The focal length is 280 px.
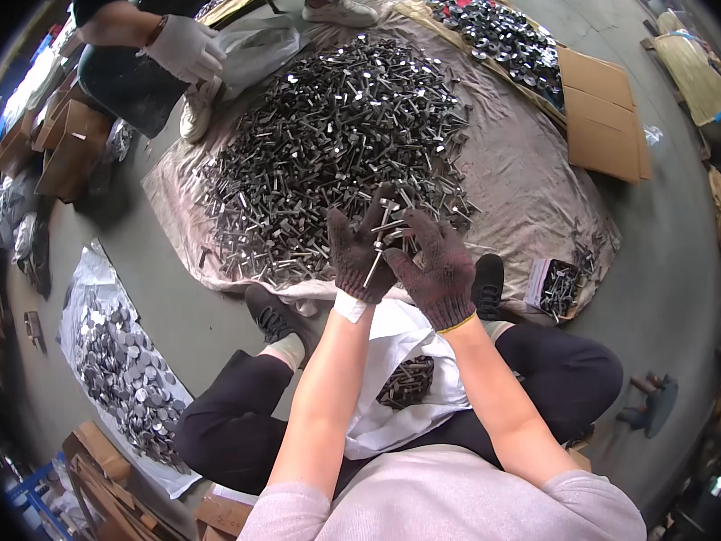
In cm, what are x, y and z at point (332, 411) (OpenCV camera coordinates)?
(-3.6, 17.3, 30.8)

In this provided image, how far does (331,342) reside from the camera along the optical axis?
347mm

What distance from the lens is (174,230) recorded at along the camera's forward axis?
67.1cm

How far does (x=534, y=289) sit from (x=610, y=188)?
0.50 m

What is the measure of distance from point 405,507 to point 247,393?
27.5 cm

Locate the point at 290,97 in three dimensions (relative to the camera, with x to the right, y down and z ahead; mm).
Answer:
(-187, -445, 598)

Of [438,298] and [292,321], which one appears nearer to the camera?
[438,298]

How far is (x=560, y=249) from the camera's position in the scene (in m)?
0.65

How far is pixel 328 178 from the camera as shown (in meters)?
0.59

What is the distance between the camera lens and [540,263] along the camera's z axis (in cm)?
62.5

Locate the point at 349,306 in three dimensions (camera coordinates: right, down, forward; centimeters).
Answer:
(-1.5, 4.8, 36.6)

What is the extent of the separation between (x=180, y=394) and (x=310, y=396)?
0.68 metres

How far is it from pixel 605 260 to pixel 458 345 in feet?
2.56

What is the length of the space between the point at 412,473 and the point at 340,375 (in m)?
0.15

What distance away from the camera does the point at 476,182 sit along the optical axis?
650 mm

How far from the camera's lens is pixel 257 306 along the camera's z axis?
0.62 meters

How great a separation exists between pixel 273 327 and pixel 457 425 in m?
0.44

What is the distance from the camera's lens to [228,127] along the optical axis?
2.198ft

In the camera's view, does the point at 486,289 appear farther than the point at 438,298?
Yes

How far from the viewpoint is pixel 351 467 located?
0.34 meters

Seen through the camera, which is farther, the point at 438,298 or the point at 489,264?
the point at 489,264
